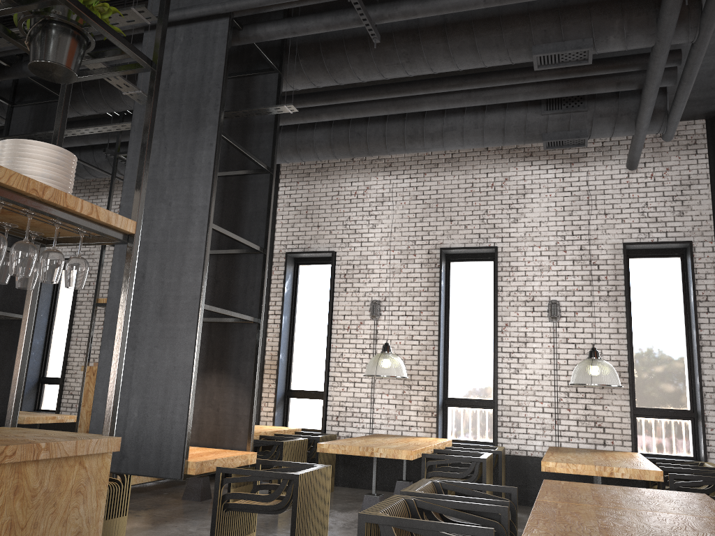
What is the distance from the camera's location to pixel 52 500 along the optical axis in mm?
2413

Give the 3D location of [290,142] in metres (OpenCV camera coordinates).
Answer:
(-0.88, -1.49, 8.12)

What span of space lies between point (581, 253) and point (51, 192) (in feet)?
23.4

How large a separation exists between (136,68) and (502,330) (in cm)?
633

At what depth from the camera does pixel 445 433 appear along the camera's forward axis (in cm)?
853

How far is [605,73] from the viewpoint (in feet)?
20.4

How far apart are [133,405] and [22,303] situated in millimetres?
2656

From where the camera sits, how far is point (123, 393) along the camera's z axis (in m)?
4.56

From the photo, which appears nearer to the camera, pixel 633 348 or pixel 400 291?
pixel 633 348

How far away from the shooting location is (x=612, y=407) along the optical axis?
7.70 meters

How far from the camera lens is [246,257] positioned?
564 centimetres

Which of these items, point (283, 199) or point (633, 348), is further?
point (283, 199)

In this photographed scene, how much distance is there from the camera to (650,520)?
2948mm

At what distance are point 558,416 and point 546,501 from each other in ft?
15.8

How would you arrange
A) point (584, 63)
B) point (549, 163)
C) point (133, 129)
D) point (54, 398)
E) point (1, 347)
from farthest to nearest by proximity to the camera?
point (54, 398) → point (549, 163) → point (1, 347) → point (584, 63) → point (133, 129)

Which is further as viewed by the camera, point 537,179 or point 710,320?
point 537,179

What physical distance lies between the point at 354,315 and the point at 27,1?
6821 millimetres

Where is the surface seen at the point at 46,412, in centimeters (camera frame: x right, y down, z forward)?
(-536, 270, 1066)

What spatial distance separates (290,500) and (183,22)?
3.89m

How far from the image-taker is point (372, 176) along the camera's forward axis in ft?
31.0

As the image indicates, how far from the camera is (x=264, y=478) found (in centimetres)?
430

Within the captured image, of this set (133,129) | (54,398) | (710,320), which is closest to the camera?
(133,129)

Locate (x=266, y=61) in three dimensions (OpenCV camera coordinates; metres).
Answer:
(-0.85, -1.81, 5.77)
